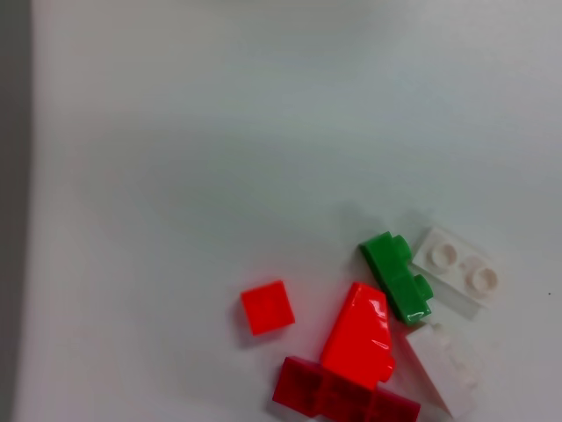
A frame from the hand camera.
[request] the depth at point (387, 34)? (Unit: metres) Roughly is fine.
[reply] 0.20 m
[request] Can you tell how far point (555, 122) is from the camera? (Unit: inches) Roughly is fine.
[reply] 8 in
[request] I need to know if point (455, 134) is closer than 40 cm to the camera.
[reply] Yes
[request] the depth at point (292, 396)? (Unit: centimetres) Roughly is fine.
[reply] 18 cm
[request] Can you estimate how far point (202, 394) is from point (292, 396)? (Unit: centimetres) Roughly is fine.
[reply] 3 cm
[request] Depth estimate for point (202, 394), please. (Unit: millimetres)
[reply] 191 mm
